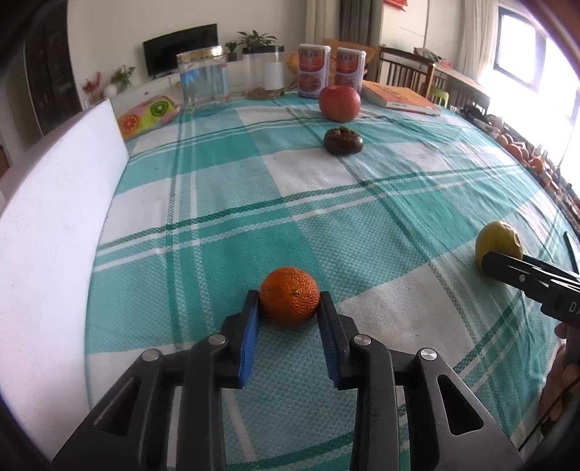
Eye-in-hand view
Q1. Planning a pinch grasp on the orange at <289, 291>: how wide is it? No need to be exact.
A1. Approximately 3 centimeters.

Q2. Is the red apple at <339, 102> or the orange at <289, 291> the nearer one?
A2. the orange

